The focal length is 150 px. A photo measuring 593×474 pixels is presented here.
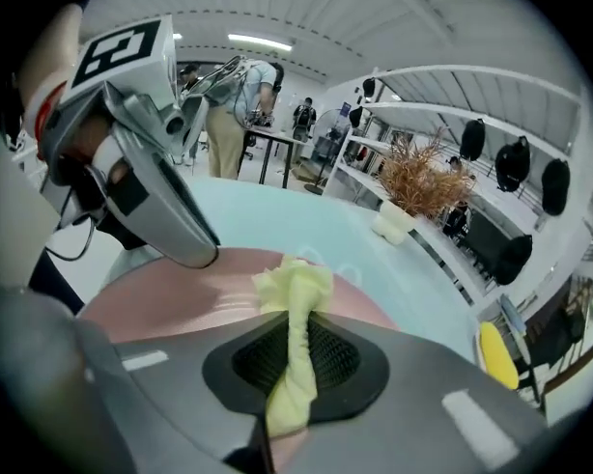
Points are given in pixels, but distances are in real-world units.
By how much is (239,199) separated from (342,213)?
24.2 cm

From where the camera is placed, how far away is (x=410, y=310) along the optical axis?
0.550 ft

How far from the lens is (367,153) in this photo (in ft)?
14.275

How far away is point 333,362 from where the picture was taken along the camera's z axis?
0.065 m

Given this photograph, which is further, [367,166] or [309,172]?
[367,166]

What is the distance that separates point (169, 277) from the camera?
0.086m

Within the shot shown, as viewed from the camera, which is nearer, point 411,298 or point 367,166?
point 411,298

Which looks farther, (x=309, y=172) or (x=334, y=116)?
(x=334, y=116)

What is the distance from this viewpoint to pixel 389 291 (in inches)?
7.38

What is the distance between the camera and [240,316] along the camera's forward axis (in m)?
0.106

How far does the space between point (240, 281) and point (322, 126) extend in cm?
516.2

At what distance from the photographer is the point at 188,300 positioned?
0.305 ft

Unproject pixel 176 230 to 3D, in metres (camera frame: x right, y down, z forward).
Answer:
(-0.067, -0.004, 0.068)

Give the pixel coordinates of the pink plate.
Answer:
(165, 297)

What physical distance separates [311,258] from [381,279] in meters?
0.120

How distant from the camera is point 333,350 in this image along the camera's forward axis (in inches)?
2.61

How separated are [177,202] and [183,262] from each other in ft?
0.122

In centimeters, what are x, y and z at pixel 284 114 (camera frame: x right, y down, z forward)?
(-33.1, -322.2, 315.8)
